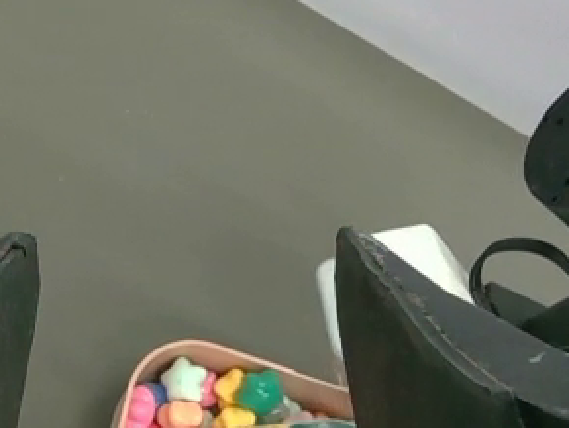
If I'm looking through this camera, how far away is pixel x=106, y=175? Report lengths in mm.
483

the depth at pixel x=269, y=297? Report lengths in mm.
481

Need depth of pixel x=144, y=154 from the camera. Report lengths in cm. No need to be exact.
50

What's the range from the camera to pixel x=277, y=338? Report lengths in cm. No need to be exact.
47

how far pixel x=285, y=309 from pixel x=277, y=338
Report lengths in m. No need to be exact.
0.02

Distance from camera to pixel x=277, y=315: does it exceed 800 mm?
No

